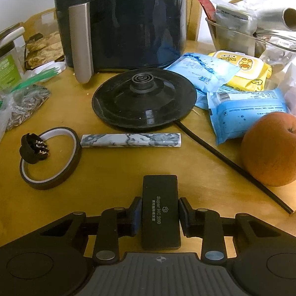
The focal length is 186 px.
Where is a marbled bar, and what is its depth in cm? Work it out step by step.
Position in the image: (131, 140)
Edges: (80, 140), (181, 140)
Span in pixels = 181 - 80 = 101 px
True span ≈ 11.9 cm
Distance = focal length × true span / span in pixels = 186 × 11.9 / 101 = 21.9 cm
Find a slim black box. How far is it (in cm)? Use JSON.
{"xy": [160, 211], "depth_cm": 13.0}
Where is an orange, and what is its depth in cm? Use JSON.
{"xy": [275, 150], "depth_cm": 14.9}
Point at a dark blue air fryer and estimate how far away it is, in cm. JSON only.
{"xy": [123, 27], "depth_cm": 24.0}
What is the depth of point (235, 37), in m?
0.264
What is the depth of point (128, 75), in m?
0.279
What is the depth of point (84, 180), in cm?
18.7
